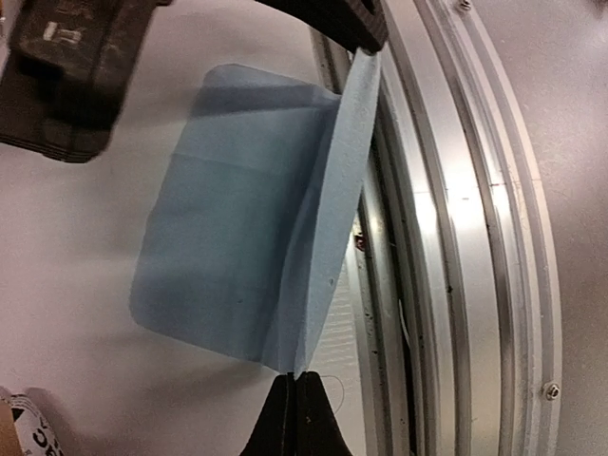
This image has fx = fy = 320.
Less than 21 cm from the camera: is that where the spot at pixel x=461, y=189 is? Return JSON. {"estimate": true}
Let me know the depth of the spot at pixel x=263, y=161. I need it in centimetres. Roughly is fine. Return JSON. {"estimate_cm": 15}
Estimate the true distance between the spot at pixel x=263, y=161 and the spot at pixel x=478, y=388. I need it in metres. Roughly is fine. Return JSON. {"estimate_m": 0.15}
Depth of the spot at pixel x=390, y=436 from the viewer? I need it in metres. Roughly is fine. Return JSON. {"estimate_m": 0.14}
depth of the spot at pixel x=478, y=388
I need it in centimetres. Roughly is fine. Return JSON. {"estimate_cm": 13}
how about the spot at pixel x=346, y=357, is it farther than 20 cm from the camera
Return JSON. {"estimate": false}
